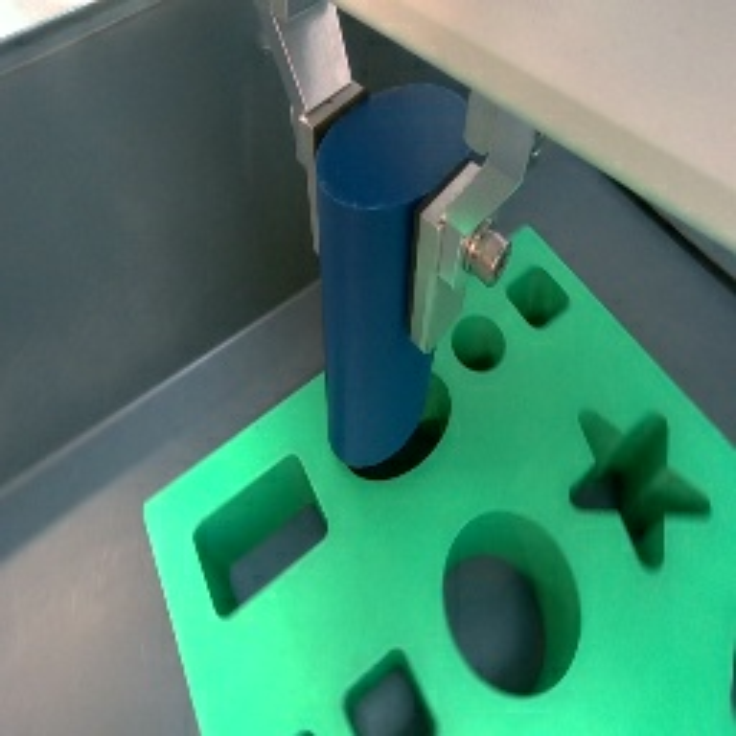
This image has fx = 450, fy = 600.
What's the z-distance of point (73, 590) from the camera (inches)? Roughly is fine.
9
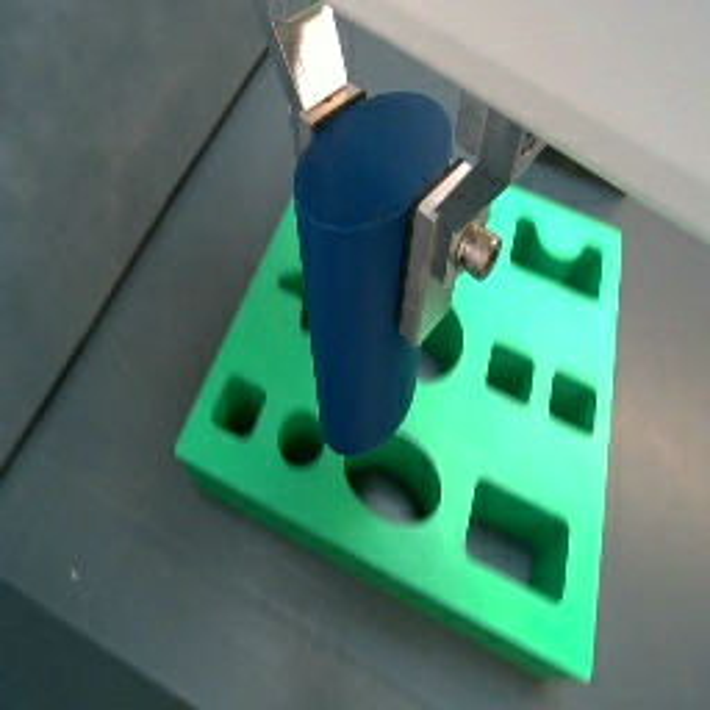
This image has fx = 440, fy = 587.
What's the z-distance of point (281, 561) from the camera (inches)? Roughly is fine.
11
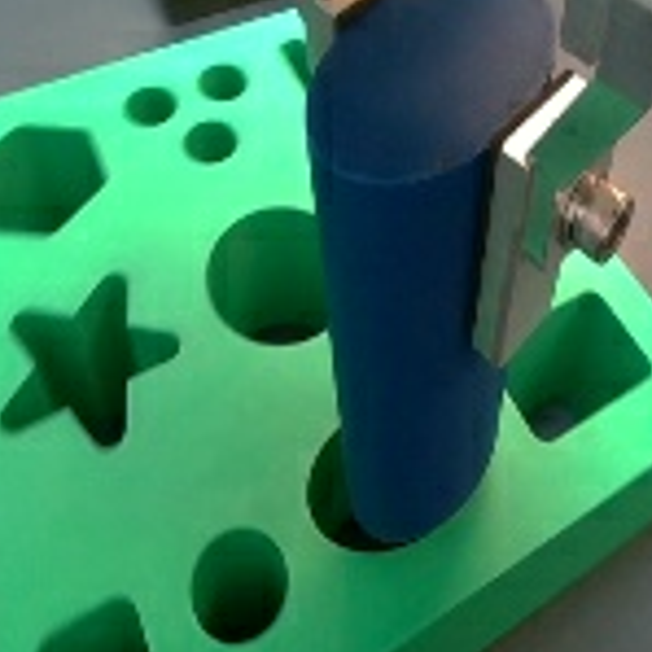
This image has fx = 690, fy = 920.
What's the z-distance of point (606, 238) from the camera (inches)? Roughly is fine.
4
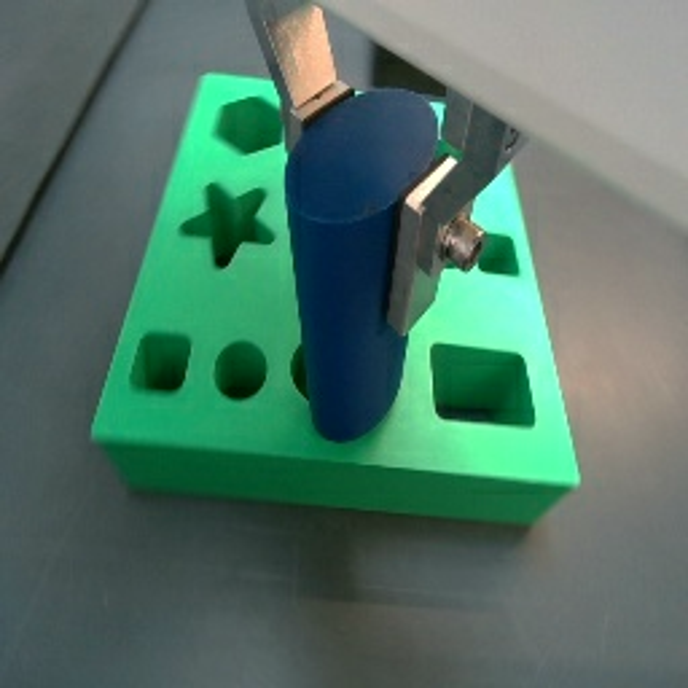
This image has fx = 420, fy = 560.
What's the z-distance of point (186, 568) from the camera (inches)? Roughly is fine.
8
